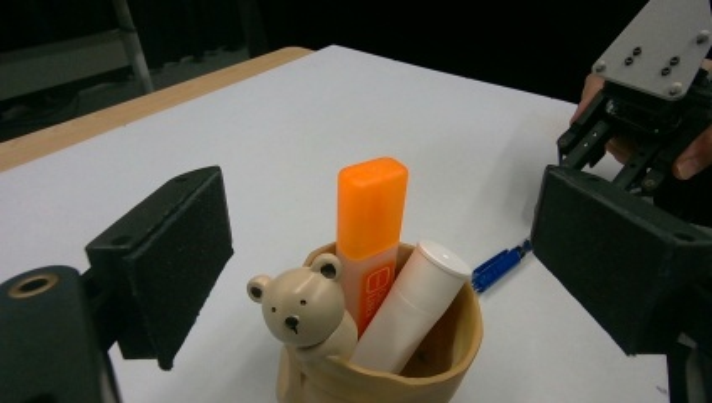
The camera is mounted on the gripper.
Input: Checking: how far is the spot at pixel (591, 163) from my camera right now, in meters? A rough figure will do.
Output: Roughly 0.31 m from the viewpoint.
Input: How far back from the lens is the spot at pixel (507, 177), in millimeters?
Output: That's 358 mm.
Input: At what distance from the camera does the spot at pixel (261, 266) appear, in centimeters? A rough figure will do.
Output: About 25 cm from the camera.
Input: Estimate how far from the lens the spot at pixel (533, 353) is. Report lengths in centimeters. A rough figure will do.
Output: 21 cm.
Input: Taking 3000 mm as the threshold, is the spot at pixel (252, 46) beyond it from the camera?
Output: no
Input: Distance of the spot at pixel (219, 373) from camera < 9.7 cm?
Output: no
